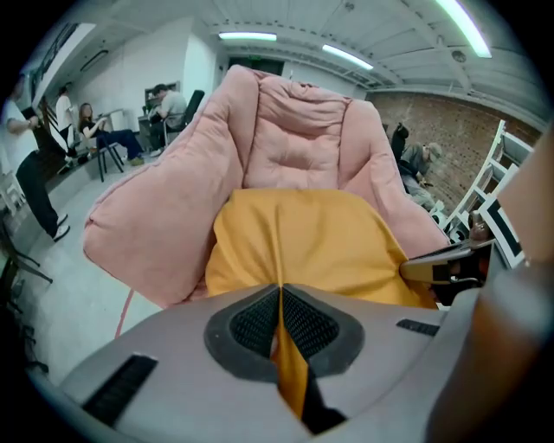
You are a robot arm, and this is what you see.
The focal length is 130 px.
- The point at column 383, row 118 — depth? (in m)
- 2.577 meters.
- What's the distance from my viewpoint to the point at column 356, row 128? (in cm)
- 39.6 centimeters.
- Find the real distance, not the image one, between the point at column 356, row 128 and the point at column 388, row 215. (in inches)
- 14.5 inches.
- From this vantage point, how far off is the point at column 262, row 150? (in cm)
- 41.5 centimeters.
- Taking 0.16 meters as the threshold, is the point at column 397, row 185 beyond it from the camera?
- Yes.
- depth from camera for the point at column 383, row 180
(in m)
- 0.308 meters.
